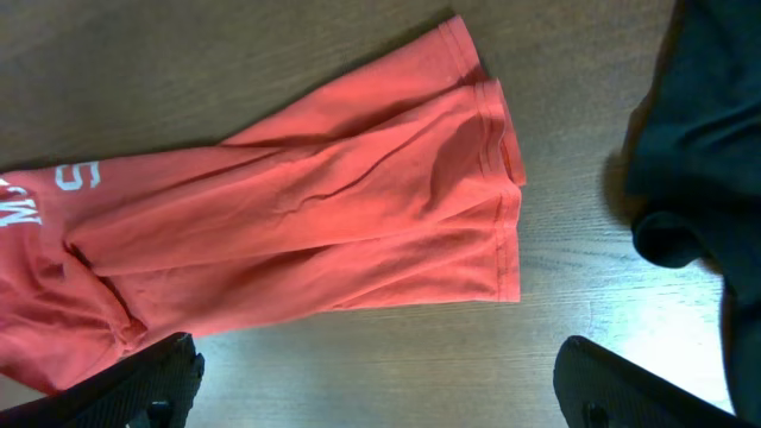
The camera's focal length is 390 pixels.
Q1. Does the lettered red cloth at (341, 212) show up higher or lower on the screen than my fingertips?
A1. Higher.

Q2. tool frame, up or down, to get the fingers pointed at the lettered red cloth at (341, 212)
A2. Down.

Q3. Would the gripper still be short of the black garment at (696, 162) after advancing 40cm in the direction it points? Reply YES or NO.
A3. NO.

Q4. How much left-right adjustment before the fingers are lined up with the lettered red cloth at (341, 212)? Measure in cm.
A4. 2.7cm to the left.

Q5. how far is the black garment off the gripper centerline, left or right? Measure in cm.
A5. 18.9cm to the right.

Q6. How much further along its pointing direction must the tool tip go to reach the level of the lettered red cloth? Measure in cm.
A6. 18.3cm.

